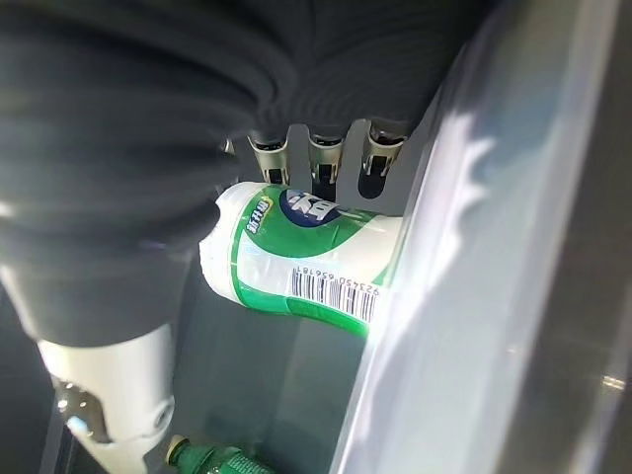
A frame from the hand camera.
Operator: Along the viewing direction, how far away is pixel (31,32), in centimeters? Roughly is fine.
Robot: Approximately 4 centimeters.
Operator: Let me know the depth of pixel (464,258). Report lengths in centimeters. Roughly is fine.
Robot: Estimated at 5 centimeters.
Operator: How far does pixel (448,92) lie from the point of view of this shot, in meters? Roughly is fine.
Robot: Roughly 0.07 meters from the viewpoint.
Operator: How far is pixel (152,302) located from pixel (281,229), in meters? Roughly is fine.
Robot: Around 0.07 meters, point to point.
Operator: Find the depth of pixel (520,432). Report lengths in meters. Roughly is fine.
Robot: Estimated at 0.06 meters.
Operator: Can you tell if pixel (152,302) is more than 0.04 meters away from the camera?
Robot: yep
